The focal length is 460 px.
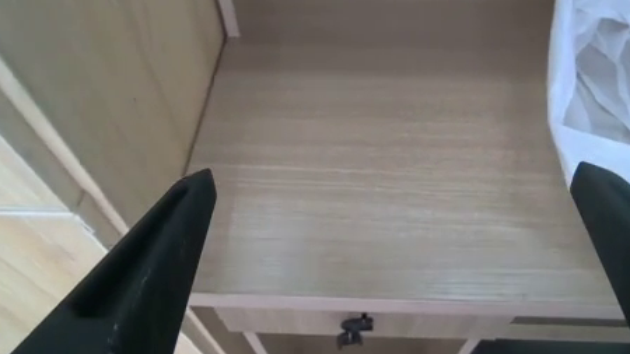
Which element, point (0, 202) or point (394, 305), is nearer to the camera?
point (0, 202)

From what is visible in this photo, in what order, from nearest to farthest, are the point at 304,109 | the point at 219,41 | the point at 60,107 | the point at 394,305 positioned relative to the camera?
1. the point at 60,107
2. the point at 394,305
3. the point at 304,109
4. the point at 219,41

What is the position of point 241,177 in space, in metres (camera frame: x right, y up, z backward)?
(-0.068, -0.001, -0.446)

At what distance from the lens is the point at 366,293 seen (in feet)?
1.209

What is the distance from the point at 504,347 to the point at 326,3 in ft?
2.747

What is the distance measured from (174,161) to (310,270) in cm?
16.1

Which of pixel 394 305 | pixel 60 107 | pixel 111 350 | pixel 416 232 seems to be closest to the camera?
pixel 111 350

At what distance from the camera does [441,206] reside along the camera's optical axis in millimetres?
415

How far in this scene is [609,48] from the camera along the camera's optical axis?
1.714ft

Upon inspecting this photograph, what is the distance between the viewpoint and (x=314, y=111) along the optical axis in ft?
1.619

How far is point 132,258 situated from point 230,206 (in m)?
0.331

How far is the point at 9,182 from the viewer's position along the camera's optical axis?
10.81 inches

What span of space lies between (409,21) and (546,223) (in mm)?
311

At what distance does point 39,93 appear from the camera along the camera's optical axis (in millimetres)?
254

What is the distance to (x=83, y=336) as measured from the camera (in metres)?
0.078

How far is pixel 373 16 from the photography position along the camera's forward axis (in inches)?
23.22

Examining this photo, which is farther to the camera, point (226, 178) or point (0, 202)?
point (226, 178)

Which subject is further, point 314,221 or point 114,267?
point 314,221

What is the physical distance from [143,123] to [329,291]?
0.198 metres

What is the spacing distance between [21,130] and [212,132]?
9.19 inches

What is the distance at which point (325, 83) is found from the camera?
51.8cm

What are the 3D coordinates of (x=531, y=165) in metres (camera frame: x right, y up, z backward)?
(0.213, 0.011, -0.439)

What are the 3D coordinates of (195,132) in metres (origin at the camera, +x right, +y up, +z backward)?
(-0.120, 0.044, -0.482)
